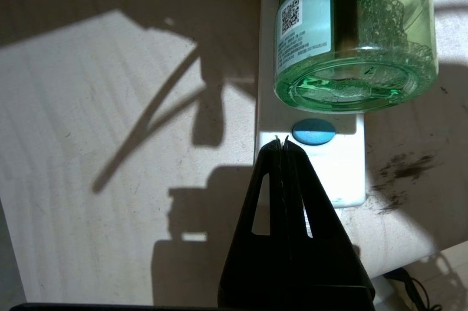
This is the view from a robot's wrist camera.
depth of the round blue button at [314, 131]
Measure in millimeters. Around 144 mm.
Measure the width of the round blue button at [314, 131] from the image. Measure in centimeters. Around 1.4 cm.
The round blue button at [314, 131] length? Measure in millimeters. Around 23 mm.
